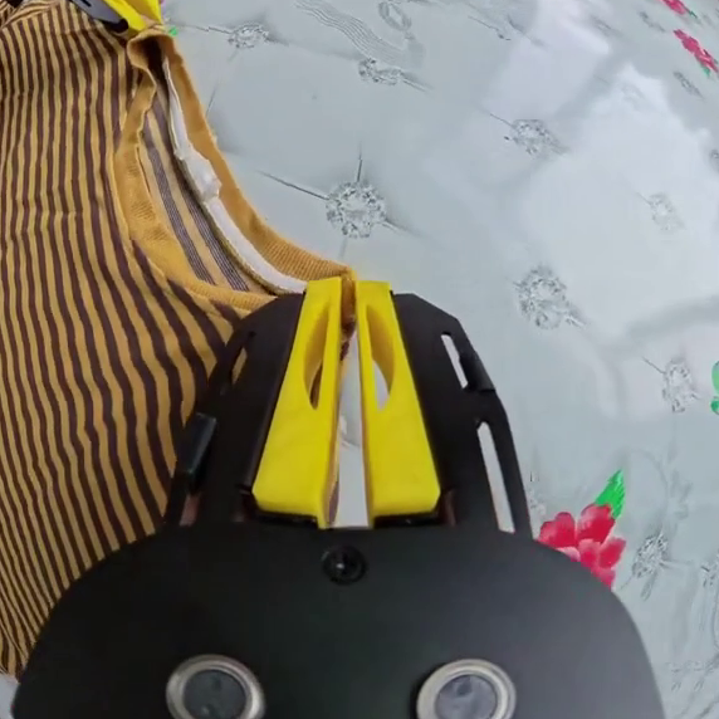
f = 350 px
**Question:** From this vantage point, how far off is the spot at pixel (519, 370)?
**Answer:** 16.4 centimetres or so.

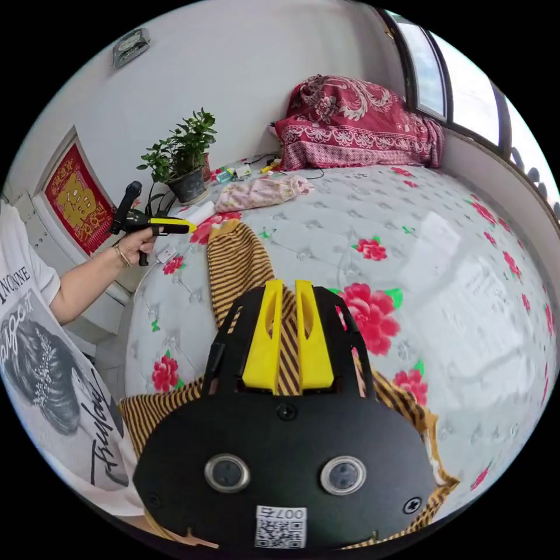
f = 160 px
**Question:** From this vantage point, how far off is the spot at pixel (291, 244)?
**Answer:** 35.1 centimetres or so.

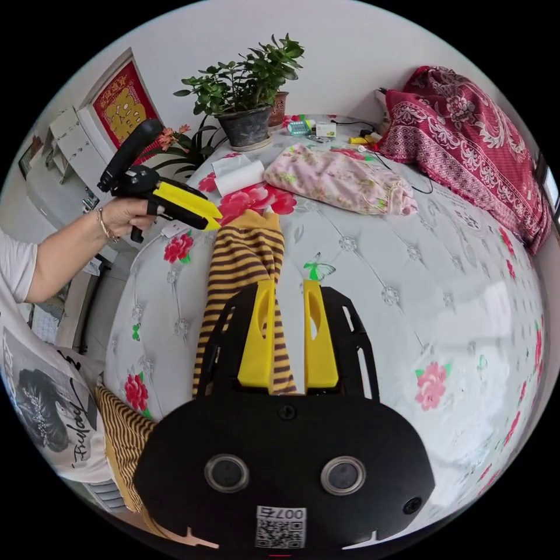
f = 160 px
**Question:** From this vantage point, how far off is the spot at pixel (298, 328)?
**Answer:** 20.2 centimetres or so.

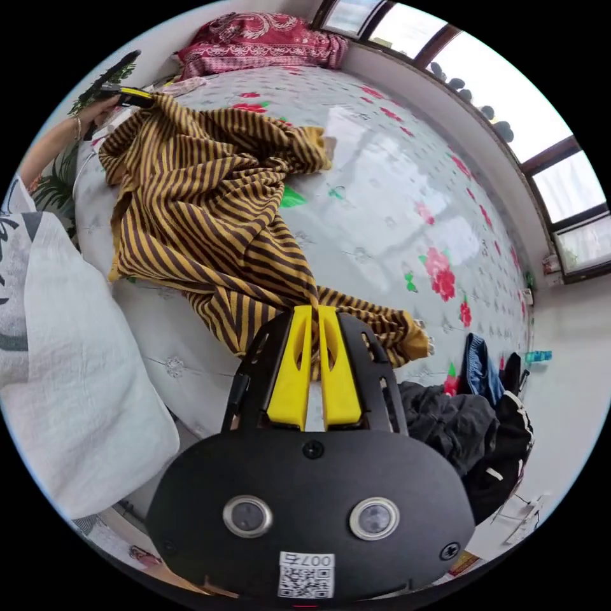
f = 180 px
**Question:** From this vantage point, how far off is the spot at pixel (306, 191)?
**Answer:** 27.0 centimetres or so.

